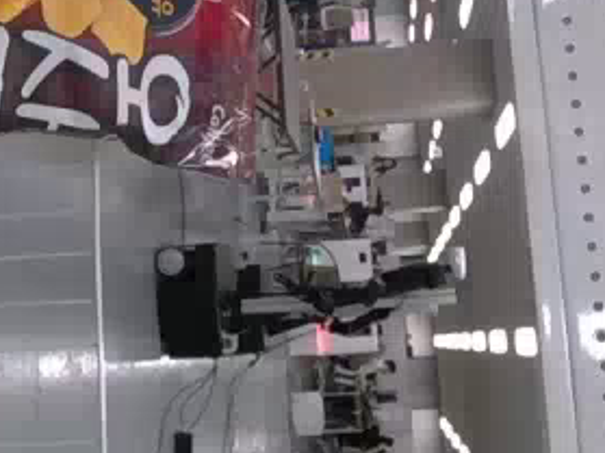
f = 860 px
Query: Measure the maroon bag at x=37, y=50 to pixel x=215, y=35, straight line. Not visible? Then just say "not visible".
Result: 10.8 centimetres
